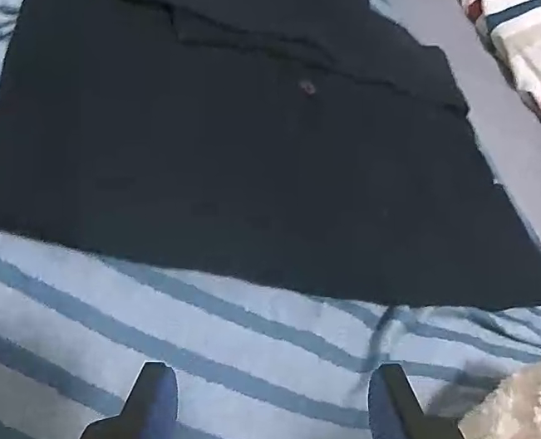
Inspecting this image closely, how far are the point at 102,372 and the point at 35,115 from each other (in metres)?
0.173

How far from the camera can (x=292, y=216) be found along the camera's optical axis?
1.238 feet

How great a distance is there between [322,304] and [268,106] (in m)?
0.180

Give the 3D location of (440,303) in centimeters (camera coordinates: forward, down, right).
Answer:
(39.5, 6.7, 13.7)

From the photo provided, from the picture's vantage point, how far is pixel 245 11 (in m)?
0.482

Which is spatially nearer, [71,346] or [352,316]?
[71,346]

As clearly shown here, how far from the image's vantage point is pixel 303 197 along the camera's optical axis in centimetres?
39.3

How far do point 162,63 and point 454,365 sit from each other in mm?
337

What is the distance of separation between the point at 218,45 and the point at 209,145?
0.405 ft

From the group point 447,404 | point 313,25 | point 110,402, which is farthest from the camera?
point 313,25

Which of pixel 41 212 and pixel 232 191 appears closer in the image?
pixel 41 212

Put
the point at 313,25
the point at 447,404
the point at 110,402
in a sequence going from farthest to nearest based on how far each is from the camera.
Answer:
the point at 313,25, the point at 447,404, the point at 110,402

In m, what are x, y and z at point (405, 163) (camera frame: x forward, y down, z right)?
(0.478, -0.054, 0.130)

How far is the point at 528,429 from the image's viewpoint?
24.8 cm

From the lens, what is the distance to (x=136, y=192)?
1.065ft

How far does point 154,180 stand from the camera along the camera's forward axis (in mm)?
336

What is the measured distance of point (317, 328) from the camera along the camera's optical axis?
1.121 ft

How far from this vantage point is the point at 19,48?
0.326 metres

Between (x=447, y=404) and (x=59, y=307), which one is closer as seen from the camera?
(x=59, y=307)

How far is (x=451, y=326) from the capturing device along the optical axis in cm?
39.4

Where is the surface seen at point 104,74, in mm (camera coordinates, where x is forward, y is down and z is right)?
(360, -110, -124)

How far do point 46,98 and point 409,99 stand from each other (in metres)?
0.386

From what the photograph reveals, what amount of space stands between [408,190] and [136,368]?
293mm
